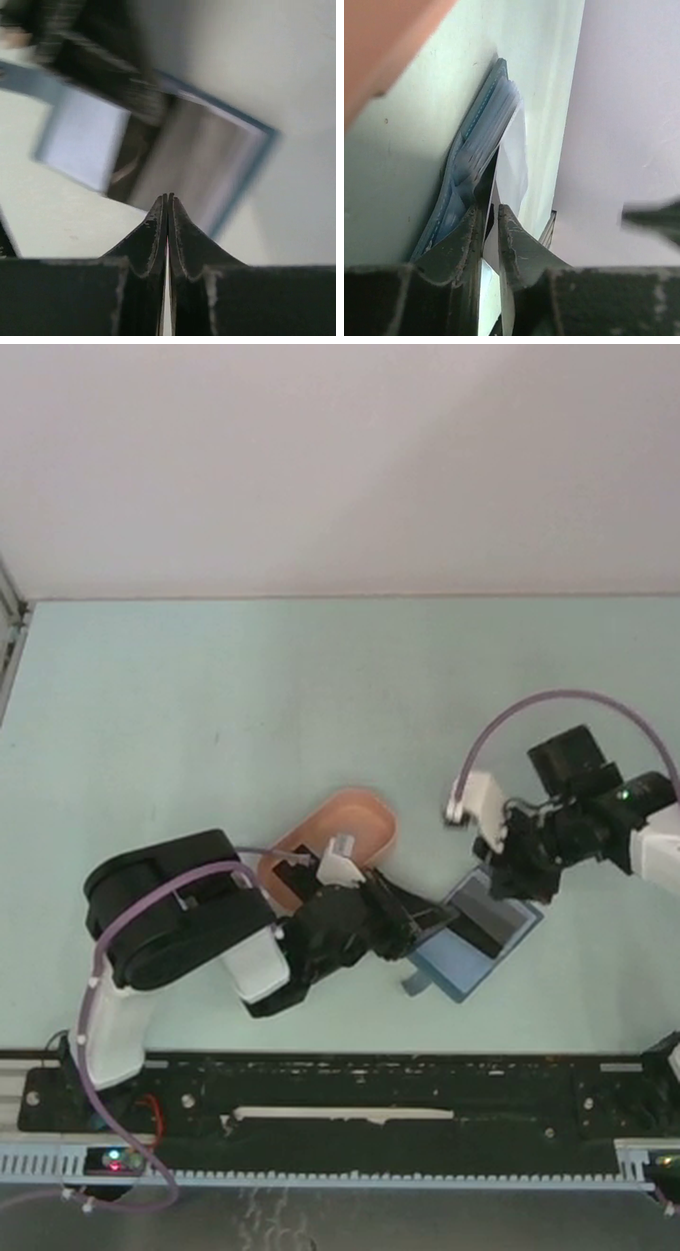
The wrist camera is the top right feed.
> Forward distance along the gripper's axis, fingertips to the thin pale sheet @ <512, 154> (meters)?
0.035 m
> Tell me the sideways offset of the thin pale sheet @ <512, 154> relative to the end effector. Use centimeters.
right 1.2 cm
